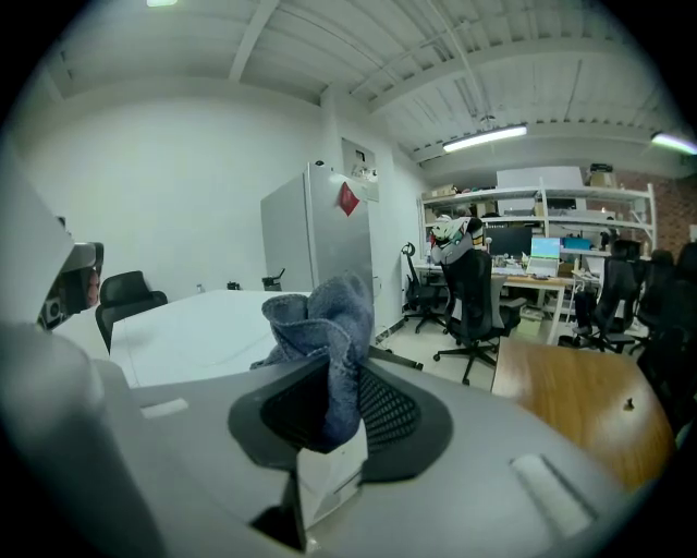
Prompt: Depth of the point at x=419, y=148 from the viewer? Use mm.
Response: around 2502 mm

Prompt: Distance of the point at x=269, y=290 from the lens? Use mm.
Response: around 633 mm

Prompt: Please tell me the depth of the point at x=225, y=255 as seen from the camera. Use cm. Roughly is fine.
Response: around 98 cm

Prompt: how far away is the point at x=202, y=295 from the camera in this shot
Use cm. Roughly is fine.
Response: around 37 cm

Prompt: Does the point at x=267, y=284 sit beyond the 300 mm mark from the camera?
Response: yes

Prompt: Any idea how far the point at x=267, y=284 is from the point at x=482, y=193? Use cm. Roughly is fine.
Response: around 301 cm

